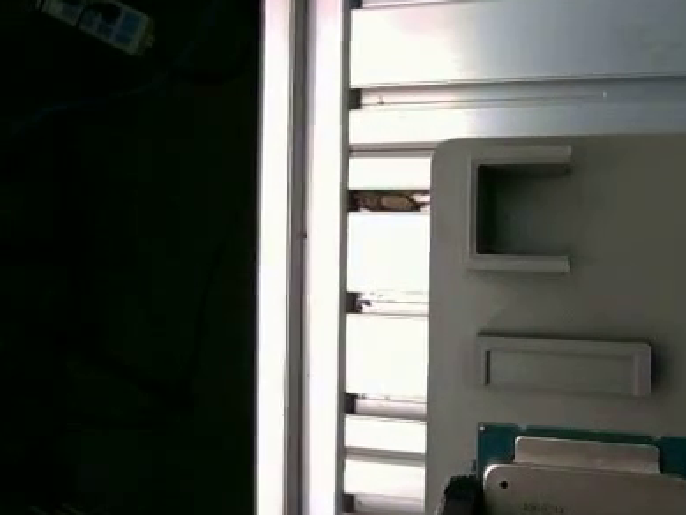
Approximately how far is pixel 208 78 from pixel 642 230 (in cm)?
100.4

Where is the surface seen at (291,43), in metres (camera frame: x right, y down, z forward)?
(-0.020, -0.083, 0.269)

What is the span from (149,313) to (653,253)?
3.409 feet

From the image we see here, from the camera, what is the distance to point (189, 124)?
3.774ft

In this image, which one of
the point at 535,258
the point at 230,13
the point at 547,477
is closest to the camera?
the point at 547,477

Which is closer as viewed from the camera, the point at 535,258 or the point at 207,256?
the point at 535,258

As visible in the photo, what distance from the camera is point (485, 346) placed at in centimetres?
24.2

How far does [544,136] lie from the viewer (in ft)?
0.798

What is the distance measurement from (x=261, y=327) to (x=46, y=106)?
1104mm

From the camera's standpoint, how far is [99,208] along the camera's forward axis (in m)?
1.195

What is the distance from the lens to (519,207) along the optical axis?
0.796 ft

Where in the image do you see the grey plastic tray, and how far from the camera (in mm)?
(582, 307), 238 mm

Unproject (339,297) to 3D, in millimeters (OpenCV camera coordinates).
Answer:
(-1, 15, 268)

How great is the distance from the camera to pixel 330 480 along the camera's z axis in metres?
0.266

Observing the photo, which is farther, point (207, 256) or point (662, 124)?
point (207, 256)

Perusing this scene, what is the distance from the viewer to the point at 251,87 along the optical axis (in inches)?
44.18

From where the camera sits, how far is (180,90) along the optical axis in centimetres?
115.4

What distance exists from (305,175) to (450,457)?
11.8cm
